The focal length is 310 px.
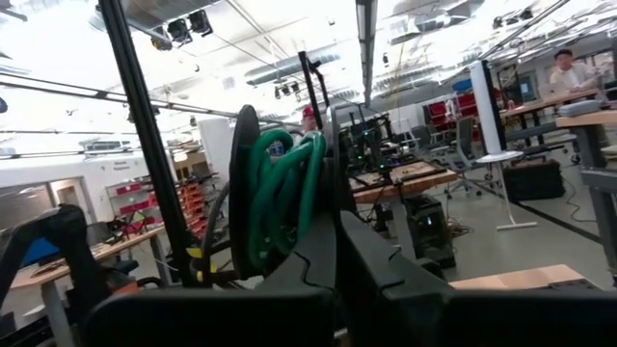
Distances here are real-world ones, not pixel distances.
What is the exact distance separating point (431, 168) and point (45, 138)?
5.13 metres

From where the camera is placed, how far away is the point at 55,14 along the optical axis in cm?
285.8

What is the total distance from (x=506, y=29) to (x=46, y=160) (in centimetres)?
742.4

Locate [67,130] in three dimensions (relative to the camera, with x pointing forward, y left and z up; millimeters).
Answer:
(4604, 3585, 609)

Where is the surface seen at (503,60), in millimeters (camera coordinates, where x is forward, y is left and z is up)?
(5205, -3320, 1876)

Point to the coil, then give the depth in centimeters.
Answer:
(280, 193), 11.1 centimeters

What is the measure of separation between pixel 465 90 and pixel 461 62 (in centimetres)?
56.5

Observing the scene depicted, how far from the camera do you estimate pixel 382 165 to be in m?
2.26

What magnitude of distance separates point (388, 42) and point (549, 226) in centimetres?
380.1

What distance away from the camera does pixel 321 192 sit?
0.354 ft

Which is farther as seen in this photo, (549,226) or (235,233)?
(549,226)

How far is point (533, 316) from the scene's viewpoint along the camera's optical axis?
1.33 inches

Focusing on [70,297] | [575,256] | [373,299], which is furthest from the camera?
[70,297]

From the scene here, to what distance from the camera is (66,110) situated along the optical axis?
4542 mm

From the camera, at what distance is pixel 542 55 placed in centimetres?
499.7

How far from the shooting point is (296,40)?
16.518 feet

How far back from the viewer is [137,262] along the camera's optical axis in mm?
3720

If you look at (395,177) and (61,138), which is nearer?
(395,177)
